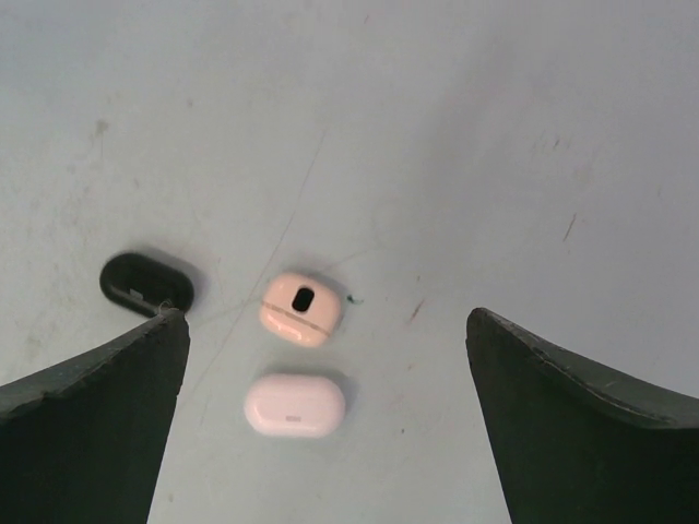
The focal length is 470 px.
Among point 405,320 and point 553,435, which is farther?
point 405,320

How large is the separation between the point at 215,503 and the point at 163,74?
32.6 centimetres

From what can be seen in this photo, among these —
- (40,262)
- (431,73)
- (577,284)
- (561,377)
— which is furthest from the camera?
(431,73)

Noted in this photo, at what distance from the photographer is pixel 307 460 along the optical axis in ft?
1.050

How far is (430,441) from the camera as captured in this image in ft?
1.082

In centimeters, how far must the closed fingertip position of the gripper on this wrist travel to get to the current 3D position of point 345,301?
19.7

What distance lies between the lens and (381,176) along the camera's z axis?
1.213 ft

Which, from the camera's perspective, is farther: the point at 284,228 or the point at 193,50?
the point at 193,50

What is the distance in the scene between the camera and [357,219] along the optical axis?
360mm

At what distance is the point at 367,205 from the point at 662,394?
291 mm

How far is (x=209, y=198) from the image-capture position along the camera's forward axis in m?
0.354

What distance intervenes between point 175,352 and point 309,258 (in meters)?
0.217

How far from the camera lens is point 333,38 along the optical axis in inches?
15.48

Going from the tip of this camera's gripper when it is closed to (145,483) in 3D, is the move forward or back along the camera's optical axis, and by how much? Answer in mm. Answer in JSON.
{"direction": "back", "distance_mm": 36}

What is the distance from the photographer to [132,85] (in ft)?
1.208

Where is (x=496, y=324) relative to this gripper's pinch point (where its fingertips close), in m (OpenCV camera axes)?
(0.047, -0.001, -0.022)

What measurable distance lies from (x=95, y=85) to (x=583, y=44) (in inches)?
16.19

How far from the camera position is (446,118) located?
15.18 inches

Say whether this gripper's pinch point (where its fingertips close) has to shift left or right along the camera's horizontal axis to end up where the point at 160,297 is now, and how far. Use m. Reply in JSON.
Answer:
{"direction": "left", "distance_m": 0.120}

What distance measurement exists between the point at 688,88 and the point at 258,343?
41.8 cm

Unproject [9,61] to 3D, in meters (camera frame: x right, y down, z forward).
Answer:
(-0.275, -0.162, 0.364)

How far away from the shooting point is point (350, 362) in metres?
0.337

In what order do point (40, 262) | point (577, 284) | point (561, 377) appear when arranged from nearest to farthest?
point (561, 377)
point (40, 262)
point (577, 284)

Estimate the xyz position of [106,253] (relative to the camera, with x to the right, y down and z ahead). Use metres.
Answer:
(-0.180, -0.006, 0.338)

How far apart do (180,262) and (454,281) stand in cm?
20.4

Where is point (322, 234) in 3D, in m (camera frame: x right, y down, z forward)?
(-0.021, -0.021, 0.355)

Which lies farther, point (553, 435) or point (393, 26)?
point (393, 26)
